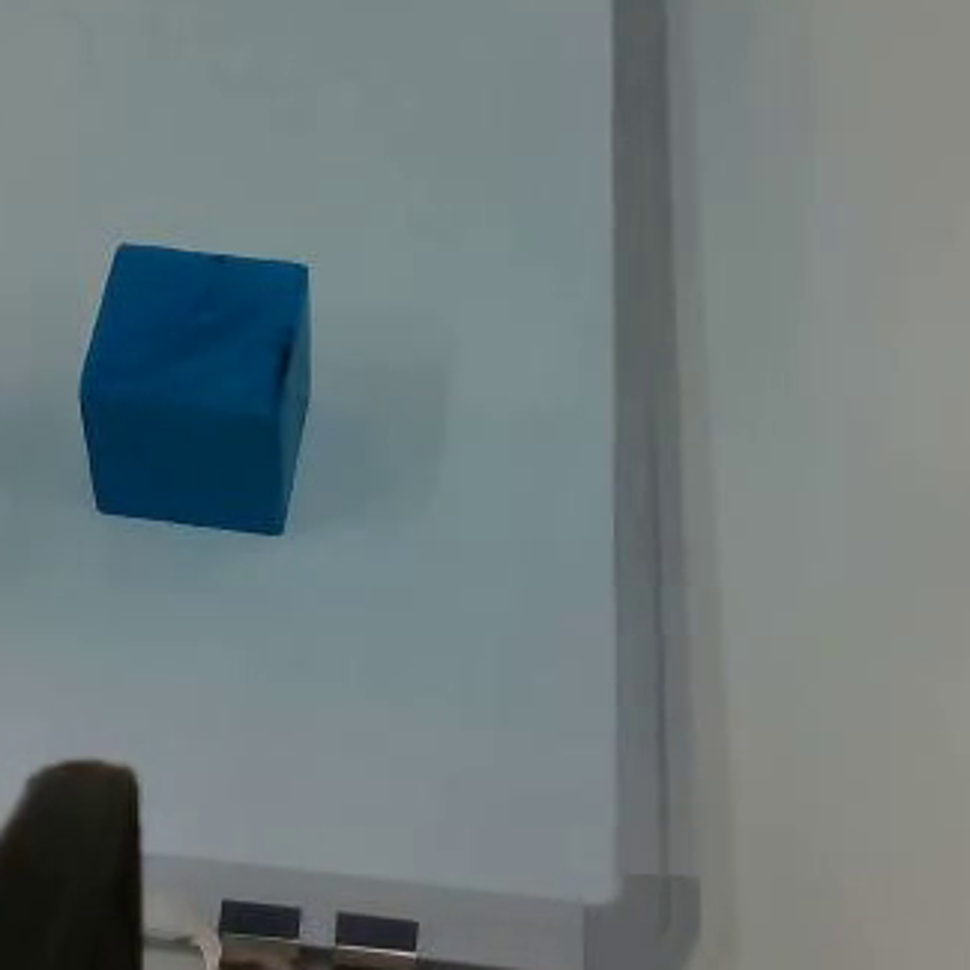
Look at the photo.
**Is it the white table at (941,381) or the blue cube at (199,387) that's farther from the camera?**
the white table

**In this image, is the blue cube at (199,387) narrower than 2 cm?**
no

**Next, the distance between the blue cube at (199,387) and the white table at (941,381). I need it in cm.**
21.0 cm

